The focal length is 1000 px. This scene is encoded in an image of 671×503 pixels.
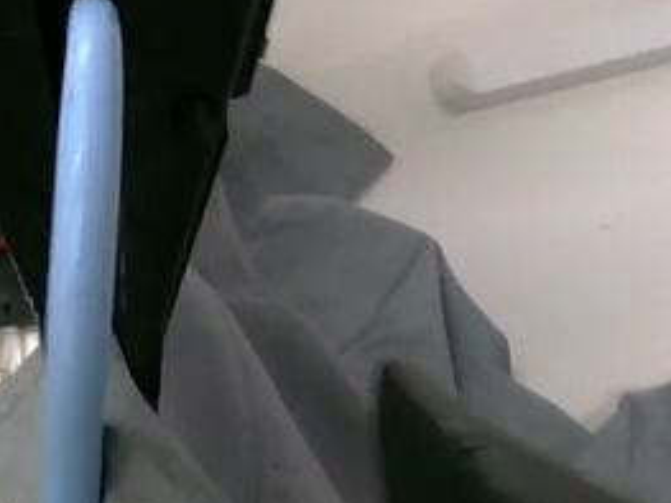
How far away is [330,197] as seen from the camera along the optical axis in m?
0.592

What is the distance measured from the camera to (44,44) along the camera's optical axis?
0.145 metres

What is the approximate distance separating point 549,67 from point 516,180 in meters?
0.071

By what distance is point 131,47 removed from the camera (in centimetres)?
14.7

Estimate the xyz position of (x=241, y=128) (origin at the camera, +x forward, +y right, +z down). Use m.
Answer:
(0.616, -0.059, -0.076)

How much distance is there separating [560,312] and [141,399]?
0.412m

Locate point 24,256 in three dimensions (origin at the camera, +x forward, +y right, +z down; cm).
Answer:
(17.2, -5.5, 0.1)

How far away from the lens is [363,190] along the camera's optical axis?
0.601m

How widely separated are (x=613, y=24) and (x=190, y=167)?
1.675ft

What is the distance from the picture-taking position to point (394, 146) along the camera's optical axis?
0.614 m

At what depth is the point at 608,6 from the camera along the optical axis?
0.654m

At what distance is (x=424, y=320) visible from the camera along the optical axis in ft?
1.698

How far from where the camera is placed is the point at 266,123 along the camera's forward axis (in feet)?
2.027

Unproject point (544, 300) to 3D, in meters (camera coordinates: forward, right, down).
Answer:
(0.569, 0.112, 0.026)

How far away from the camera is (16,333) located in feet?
1.848

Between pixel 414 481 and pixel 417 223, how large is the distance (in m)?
0.467
